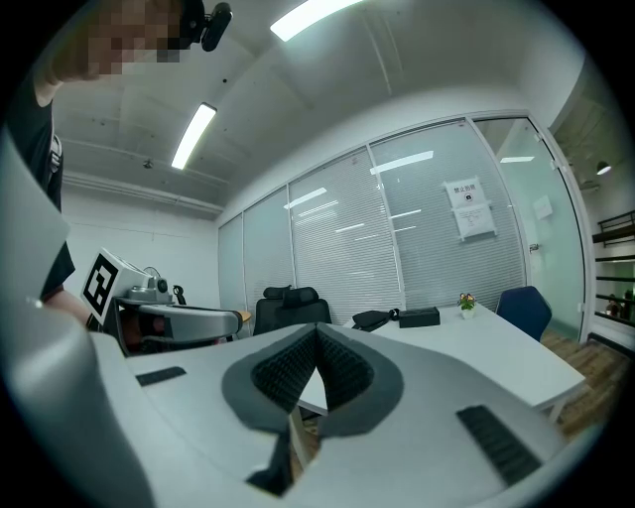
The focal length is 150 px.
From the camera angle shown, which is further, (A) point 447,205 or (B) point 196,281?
(B) point 196,281

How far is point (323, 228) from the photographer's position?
1.496 meters

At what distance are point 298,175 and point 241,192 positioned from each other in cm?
136.4

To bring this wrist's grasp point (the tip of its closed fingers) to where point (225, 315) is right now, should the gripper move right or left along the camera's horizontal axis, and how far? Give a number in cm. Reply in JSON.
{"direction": "left", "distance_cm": 8.8}

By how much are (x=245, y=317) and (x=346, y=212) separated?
1514mm

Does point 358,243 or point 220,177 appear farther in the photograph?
point 220,177

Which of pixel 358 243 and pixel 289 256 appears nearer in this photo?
pixel 358 243

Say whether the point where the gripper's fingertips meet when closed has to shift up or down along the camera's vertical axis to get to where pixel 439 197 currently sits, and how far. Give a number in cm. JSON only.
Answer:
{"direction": "up", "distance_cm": 48.3}

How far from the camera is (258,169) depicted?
2224mm

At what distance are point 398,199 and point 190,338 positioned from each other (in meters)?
1.410

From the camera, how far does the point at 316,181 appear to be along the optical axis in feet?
5.232

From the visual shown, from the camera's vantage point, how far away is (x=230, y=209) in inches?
103.22

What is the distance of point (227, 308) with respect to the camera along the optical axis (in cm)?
247.8

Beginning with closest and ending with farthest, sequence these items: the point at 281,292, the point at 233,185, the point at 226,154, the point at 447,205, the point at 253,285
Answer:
the point at 447,205, the point at 281,292, the point at 253,285, the point at 226,154, the point at 233,185

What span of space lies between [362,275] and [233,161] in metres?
3.088

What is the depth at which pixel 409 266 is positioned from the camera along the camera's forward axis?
1.072 metres

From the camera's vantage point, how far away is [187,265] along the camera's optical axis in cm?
236.5

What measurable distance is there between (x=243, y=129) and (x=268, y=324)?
2.857 meters

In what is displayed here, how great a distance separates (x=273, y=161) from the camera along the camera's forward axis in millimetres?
2030

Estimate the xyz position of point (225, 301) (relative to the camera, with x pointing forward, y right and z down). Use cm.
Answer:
(253.0, -175.7, 93.8)

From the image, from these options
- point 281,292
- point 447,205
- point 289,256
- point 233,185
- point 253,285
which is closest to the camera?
point 447,205

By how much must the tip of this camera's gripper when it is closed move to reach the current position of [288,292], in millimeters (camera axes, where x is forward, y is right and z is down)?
(1194, -256, 306)

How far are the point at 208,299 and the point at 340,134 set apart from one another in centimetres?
351.2

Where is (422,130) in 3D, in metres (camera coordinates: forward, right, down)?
(0.995, 0.980, -1.142)

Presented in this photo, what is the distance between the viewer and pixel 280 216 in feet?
6.047

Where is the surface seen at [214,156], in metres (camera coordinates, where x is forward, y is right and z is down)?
(2.230, -1.958, -1.831)

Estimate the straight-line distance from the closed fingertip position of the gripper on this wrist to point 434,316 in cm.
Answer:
93.1
